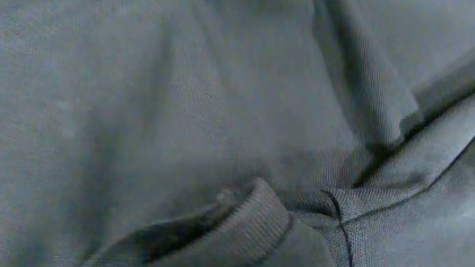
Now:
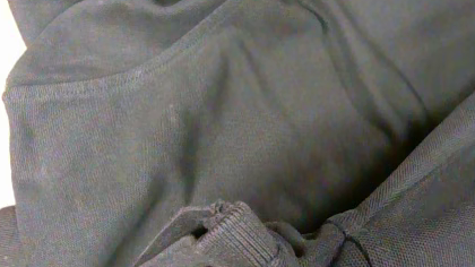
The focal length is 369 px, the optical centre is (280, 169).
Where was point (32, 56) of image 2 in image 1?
out of view
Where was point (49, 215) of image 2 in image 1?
out of view
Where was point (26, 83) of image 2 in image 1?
out of view
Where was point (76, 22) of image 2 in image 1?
out of view
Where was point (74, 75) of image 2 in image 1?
out of view
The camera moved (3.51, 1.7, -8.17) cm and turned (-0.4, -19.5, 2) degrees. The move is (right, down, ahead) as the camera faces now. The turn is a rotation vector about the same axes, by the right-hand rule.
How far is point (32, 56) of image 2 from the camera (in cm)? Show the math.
Match in image 1: out of view, so can't triangulate
Depth: about 19.6 cm
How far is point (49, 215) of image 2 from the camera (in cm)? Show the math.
Match in image 1: out of view, so can't triangulate
Depth: about 18.6 cm
